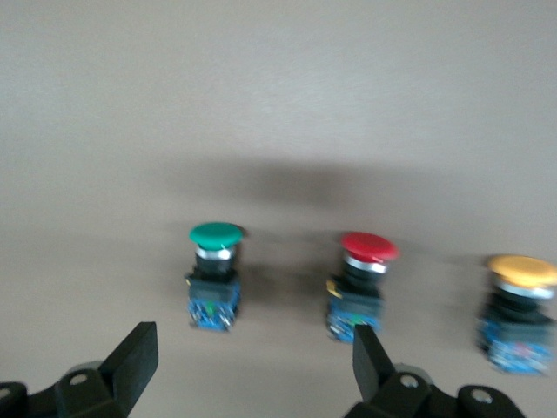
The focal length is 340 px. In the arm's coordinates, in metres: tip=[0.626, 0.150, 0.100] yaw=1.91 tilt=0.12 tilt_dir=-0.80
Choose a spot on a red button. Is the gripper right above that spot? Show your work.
Red button: pixel (366, 247)
Going straight down, the gripper lands at: (281, 261)
Offset right in the picture ≈ 0.064 m
Offset up in the picture ≈ 0.019 m
Picture right, in the arm's axes = (cos(yaw), sin(yaw)) = (cos(1.91), sin(1.91)) = (-0.333, 0.943)
Picture up, in the arm's axes = (-sin(yaw), cos(yaw)) = (-0.943, -0.333)
Move = offset right × picture right + offset up × picture up = 0.064 × (-0.333, 0.943) + 0.019 × (-0.943, -0.333) = (-0.039, 0.054) m
Target = tip + move = (0.626, 0.150) + (-0.039, 0.054) = (0.587, 0.204) m
Distance to move = √((-0.039)² + 0.054²) = 0.067 m
Lined up (within 0.02 m)? 0.067 ≥ 0.02, so no
